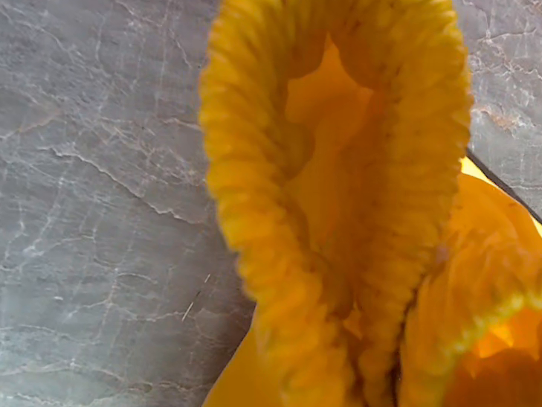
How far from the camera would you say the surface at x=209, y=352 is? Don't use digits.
Twenty-nine centimetres.
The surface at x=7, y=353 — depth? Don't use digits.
Twenty-seven centimetres.
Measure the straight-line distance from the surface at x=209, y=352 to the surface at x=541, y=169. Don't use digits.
Twenty-five centimetres.
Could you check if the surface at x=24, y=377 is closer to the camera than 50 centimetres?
Yep.
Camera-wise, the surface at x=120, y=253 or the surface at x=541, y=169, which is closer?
The surface at x=120, y=253.
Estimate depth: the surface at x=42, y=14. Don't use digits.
Twenty-seven centimetres.
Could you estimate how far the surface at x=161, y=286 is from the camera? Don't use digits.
Twenty-nine centimetres.
